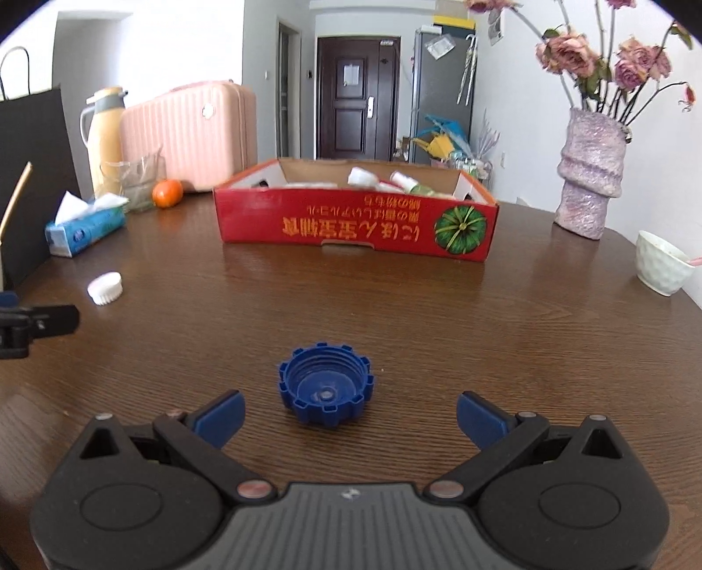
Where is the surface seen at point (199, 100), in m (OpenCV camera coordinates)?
(-0.289, -0.410, 0.467)

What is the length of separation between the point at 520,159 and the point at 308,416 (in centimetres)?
167.9

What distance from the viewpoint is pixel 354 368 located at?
0.19 m

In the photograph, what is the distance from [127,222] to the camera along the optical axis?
48.3cm

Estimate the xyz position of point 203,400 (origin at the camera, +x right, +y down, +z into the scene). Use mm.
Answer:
(-93, 52, 185)

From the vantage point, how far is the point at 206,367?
208 mm

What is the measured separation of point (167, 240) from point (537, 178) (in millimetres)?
1383

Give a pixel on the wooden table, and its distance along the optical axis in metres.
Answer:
(439,316), 0.264 metres

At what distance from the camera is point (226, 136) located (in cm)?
51.6

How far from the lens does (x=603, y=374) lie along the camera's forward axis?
0.671 ft

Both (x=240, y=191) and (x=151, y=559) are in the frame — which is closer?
(x=151, y=559)

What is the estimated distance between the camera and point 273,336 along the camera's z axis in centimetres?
23.9

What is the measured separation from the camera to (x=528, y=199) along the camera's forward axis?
4.128 feet

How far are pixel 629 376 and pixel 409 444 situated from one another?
0.687 feet

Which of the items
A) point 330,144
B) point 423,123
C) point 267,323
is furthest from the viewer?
point 330,144

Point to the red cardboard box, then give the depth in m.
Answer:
[356,222], 0.344 m

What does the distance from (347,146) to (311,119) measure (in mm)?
684

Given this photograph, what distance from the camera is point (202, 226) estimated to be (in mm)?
435

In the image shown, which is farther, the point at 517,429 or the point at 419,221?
the point at 419,221

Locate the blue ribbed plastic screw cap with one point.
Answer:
[326,384]
